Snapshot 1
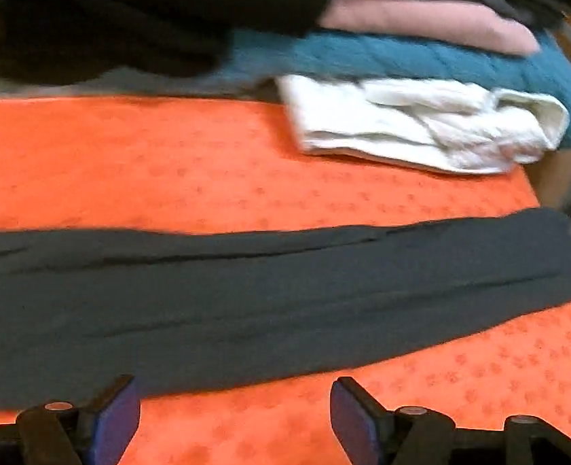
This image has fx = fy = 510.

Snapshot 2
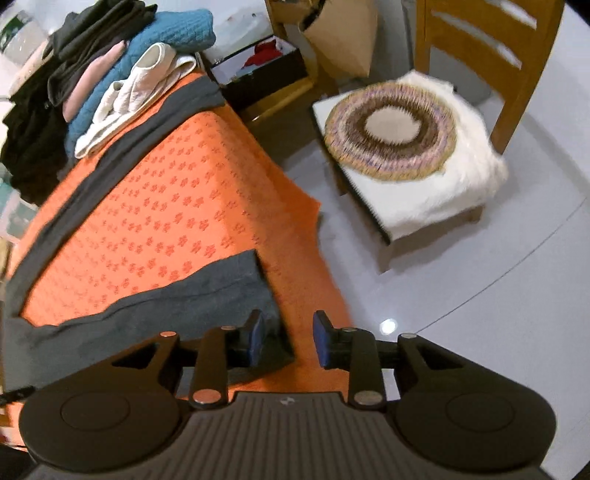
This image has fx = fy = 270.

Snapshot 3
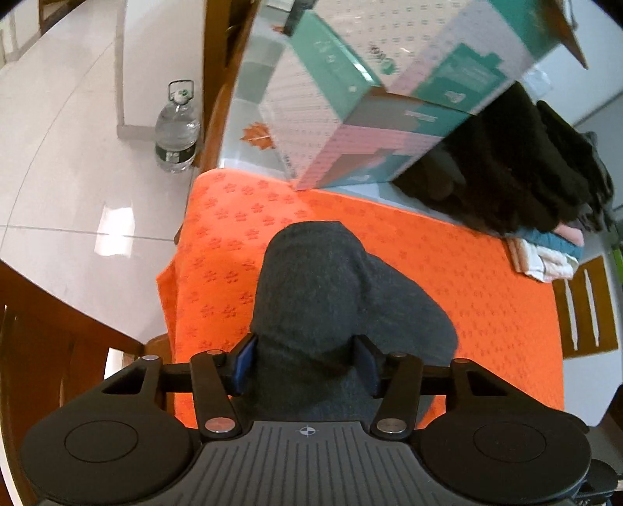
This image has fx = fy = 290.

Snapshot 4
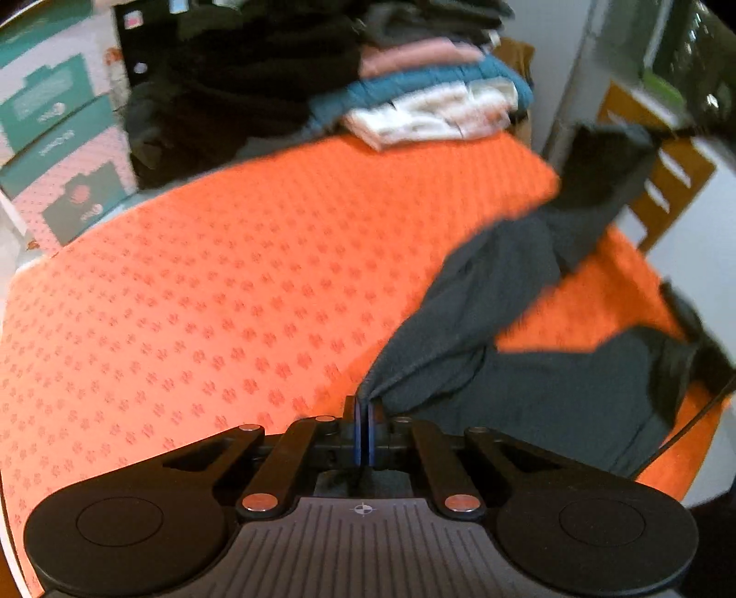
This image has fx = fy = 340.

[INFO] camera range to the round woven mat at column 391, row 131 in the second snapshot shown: 0.62 m
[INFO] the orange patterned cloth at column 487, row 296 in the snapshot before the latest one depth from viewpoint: 0.39 m
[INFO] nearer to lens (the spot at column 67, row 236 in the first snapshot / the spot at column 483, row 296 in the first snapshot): the spot at column 67, row 236 in the first snapshot
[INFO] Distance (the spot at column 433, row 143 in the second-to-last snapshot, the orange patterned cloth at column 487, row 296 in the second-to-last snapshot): 0.25 m
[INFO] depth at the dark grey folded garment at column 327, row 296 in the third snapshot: 0.13 m
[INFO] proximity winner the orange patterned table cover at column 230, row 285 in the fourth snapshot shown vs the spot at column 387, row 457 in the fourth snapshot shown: the spot at column 387, row 457 in the fourth snapshot shown
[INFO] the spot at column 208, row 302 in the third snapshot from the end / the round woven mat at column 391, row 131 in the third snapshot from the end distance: 0.63 m
